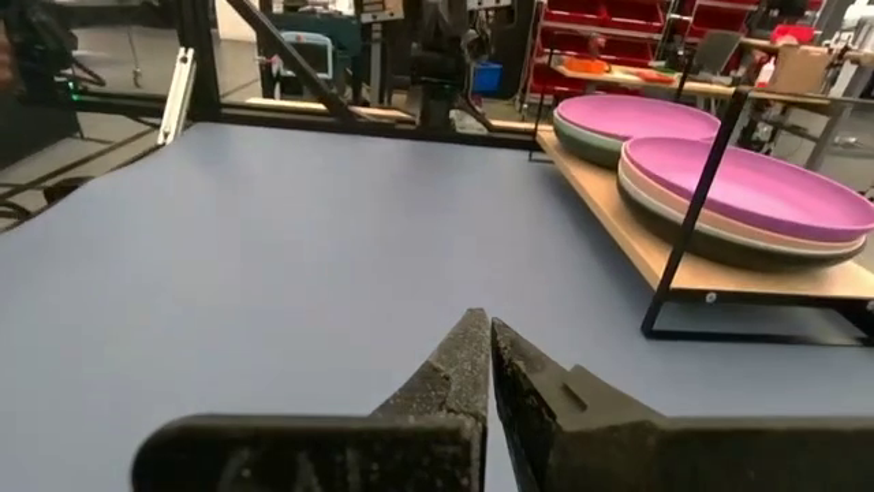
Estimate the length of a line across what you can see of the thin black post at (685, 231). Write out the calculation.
True size ≈ 18.1 cm
Edges: (645, 335), (743, 86)
Size in pixels = √((743 - 645)² + (335 - 86)²) = 268 px
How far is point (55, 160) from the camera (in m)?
2.615
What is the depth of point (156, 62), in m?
0.729
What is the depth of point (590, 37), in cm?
341.8
